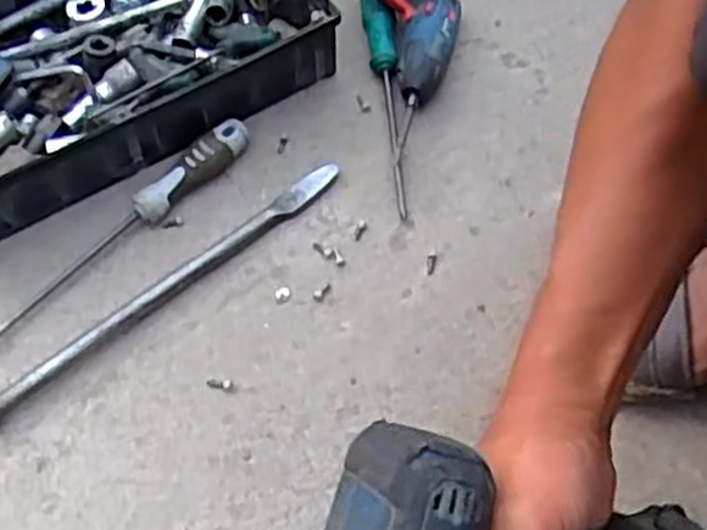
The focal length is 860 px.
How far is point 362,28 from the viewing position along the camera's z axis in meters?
0.752

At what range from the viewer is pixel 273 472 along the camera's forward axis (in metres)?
0.585

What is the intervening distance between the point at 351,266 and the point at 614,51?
279mm

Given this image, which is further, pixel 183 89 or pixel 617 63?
pixel 183 89

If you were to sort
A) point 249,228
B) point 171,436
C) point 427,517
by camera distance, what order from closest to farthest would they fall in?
point 427,517, point 171,436, point 249,228

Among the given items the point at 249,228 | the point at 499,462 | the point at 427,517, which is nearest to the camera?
the point at 427,517

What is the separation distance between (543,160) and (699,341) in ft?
0.627

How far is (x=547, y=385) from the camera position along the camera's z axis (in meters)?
0.405

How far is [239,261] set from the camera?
65.0cm

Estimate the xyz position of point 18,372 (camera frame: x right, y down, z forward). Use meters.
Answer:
(-0.237, 0.075, 0.606)

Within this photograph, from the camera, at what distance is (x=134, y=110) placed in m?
0.624

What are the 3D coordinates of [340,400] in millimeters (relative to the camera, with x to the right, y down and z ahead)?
(-11, 91, 615)

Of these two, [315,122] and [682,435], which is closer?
[682,435]

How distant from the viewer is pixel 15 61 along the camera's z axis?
67.3cm

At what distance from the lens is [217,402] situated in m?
0.604

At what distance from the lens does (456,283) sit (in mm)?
649

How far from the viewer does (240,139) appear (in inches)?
26.40

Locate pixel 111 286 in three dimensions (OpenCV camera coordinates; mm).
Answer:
(-182, 16, 643)

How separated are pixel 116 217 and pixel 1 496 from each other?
21.7 cm

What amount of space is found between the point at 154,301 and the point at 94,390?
0.241ft

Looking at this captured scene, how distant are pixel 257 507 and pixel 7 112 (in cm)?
36.4

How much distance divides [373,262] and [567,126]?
201mm

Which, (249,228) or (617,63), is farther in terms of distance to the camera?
(249,228)
